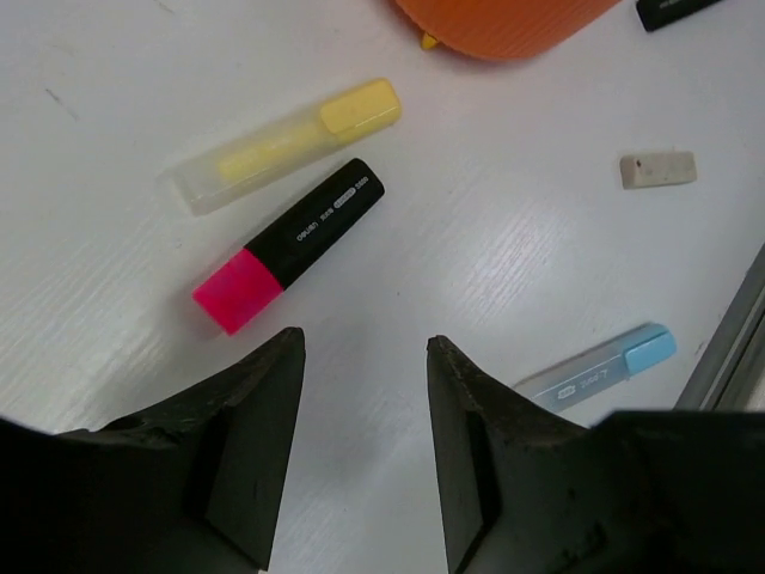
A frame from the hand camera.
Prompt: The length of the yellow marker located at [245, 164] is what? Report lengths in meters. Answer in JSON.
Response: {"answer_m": 0.117}

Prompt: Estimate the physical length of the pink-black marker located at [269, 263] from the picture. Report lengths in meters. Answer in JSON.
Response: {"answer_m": 0.104}

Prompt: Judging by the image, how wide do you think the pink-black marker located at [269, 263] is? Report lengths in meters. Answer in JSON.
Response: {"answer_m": 0.026}

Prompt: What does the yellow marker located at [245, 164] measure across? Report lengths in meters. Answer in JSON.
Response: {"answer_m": 0.024}

